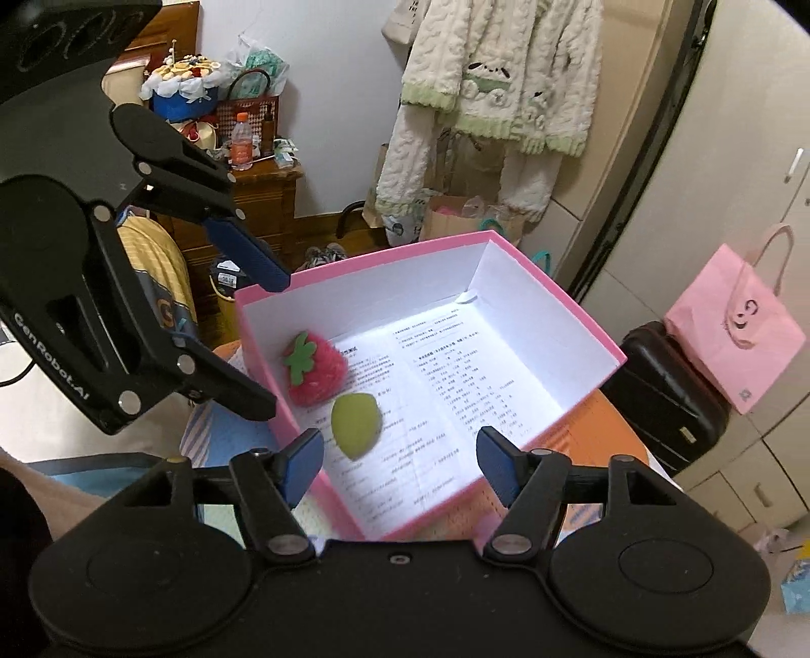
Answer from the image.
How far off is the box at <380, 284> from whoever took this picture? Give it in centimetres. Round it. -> Roughly 36 cm.
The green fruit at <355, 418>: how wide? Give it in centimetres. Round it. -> Just about 4 cm.
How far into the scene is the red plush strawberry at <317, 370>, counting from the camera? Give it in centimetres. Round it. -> 32 cm.
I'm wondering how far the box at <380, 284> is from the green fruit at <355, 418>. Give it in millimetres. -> 132 mm or so.
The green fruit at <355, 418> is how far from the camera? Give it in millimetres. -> Maybe 317 mm.
